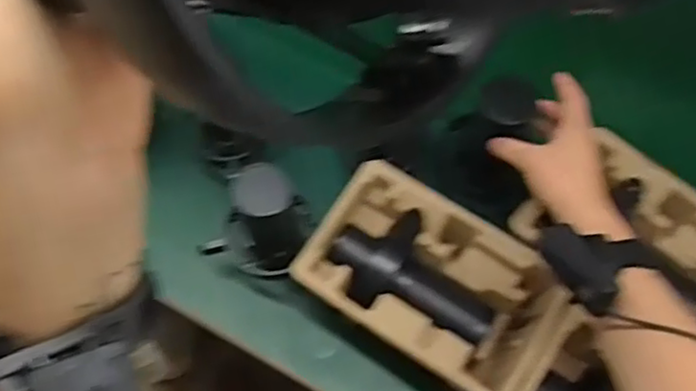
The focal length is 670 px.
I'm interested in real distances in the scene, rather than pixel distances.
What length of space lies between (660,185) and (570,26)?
19.57 inches

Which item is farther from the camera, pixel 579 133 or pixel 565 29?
pixel 565 29

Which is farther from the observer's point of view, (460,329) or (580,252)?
(460,329)

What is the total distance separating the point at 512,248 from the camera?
650 millimetres

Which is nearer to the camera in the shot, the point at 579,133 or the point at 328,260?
the point at 579,133

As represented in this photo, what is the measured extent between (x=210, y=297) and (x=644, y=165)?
1.504ft

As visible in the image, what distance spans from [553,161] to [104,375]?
0.454 meters

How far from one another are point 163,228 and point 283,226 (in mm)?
132

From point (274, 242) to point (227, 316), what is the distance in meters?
0.097

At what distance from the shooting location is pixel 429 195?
2.195 ft

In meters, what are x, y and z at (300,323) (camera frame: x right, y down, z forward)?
(-0.052, 0.140, 0.727)

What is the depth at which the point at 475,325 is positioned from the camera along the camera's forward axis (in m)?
0.658

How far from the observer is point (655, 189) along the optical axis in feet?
2.222

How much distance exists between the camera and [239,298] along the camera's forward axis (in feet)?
2.369

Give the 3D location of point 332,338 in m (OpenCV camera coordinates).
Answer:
(-0.018, 0.154, 0.720)

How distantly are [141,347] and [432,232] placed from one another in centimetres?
52.4

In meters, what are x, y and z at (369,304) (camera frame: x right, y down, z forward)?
(0.019, 0.102, 0.629)

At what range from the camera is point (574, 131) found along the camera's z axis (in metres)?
0.595

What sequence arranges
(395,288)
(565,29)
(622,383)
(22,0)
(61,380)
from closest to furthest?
(22,0) → (61,380) → (622,383) → (395,288) → (565,29)

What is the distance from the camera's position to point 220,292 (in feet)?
2.358

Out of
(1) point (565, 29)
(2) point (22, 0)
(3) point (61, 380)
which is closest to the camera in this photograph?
(2) point (22, 0)

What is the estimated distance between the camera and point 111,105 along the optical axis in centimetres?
20.2

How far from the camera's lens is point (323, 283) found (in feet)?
2.062
